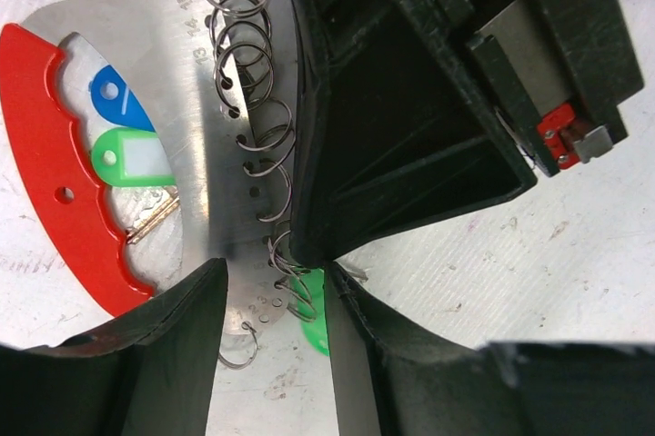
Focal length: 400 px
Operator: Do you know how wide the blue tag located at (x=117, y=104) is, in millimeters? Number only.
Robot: 13
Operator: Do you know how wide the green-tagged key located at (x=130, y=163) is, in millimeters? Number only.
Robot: 28
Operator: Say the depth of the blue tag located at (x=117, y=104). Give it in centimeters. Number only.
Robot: 14.2
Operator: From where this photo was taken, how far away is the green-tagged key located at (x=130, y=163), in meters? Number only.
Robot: 0.150
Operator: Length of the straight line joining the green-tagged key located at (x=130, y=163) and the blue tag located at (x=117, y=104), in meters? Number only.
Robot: 0.022
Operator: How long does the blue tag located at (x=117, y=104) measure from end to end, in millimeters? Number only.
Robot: 22
